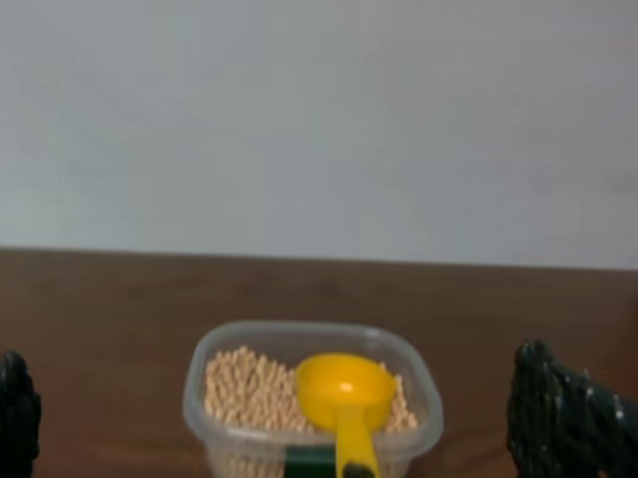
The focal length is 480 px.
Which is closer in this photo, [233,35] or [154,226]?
[233,35]

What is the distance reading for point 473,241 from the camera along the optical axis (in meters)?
0.681

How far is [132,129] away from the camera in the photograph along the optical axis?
0.567 m

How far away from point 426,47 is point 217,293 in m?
0.382

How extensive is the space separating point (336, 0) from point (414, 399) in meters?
0.443

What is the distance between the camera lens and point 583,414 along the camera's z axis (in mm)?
75

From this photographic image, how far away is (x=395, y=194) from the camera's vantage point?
641 millimetres

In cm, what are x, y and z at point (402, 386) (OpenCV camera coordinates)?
(5.7, 10.3, 34.3)

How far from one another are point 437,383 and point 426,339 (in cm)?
6.9

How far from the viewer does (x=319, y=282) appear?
59.6cm

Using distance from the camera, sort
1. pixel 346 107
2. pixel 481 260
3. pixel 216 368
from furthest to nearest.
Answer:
pixel 481 260 > pixel 346 107 > pixel 216 368

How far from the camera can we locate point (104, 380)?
0.398 m

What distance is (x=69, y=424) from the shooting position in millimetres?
349

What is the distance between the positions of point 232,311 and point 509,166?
40.4 centimetres

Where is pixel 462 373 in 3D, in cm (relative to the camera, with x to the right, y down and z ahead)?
(12.8, 12.1, 44.9)

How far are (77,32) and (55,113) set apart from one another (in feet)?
0.329

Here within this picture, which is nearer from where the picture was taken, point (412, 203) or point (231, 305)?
point (231, 305)

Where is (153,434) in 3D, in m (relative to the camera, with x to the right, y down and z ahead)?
(-0.126, 0.149, 0.349)

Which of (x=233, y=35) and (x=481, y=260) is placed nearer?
(x=233, y=35)

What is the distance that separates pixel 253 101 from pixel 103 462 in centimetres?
41.9

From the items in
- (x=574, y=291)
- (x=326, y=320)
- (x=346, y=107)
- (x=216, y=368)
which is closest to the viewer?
(x=216, y=368)

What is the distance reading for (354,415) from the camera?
0.916ft

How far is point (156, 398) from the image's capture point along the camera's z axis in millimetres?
385
